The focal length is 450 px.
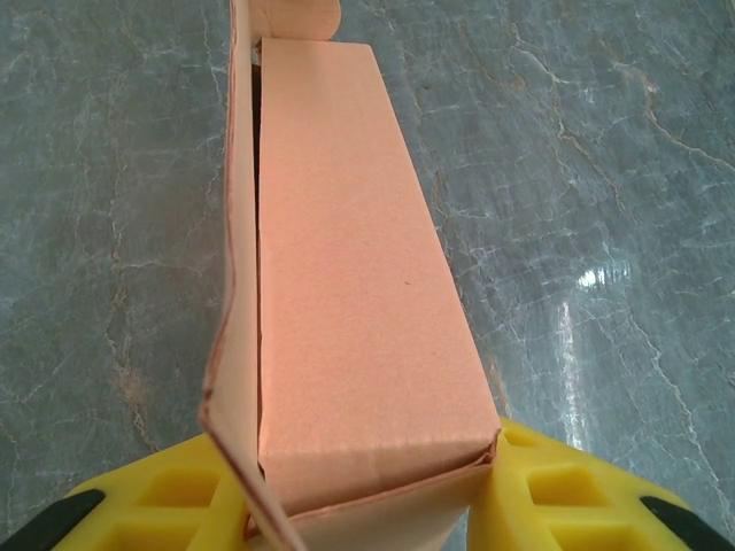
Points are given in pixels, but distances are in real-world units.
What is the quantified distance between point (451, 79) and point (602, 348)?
187mm

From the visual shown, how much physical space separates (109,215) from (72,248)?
0.024m

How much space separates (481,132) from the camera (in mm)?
275

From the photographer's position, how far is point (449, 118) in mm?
277

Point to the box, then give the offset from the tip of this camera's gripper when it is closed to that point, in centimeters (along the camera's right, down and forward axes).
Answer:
(345, 253), offset (-0.5, -4.0, 0.0)

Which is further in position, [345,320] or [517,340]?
[517,340]

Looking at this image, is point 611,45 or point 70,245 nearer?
point 70,245

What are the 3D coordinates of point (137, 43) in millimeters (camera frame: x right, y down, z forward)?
(-144, -149, 286)

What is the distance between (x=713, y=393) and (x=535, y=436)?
204 mm

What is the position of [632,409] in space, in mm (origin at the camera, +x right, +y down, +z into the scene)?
(129, 63, 213)

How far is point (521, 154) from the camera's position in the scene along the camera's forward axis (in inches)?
10.63

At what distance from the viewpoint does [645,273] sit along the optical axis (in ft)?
0.796

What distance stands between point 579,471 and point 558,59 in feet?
1.028

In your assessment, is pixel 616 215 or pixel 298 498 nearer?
pixel 298 498

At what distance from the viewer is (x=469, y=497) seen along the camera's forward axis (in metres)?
0.062

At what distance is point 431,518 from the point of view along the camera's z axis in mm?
77

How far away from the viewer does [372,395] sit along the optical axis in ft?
0.237

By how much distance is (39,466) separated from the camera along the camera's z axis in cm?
18.7
